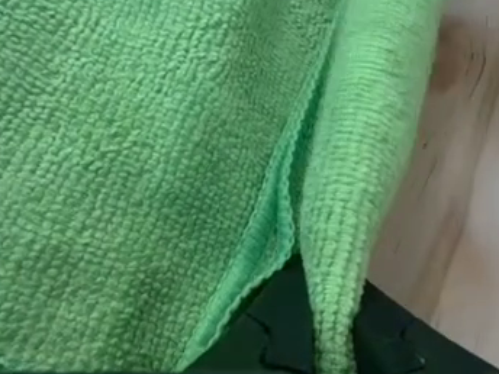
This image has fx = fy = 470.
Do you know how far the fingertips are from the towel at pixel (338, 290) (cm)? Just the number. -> 2.6
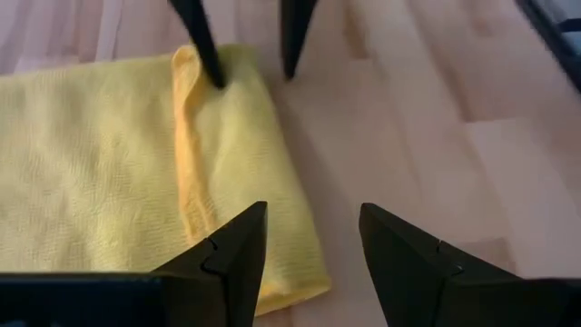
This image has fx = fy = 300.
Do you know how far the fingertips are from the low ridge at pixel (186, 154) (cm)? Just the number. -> 8.1
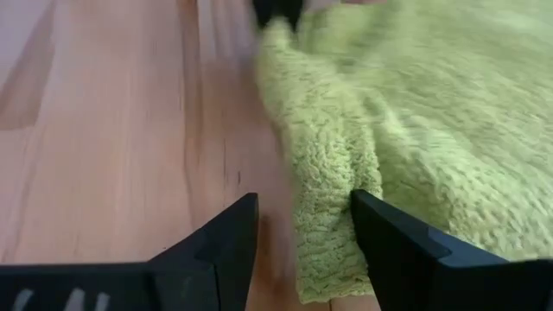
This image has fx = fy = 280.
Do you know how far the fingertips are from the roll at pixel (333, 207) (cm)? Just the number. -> 1.1
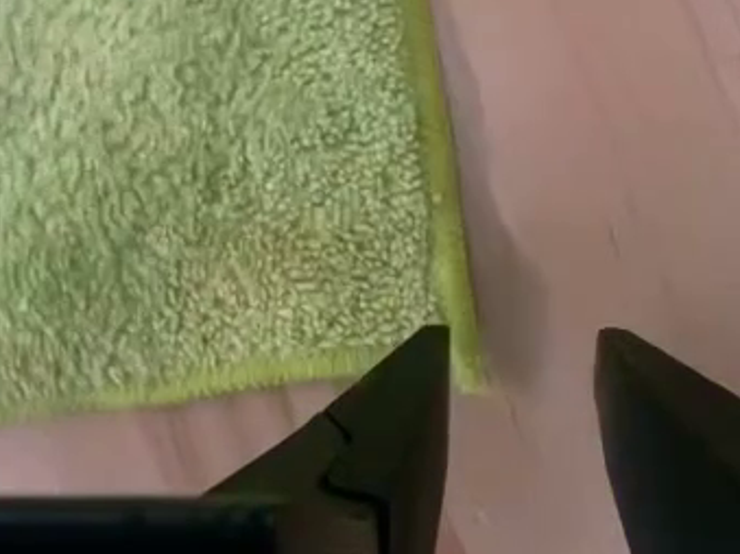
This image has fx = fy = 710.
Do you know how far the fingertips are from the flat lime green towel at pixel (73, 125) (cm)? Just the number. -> 10.3
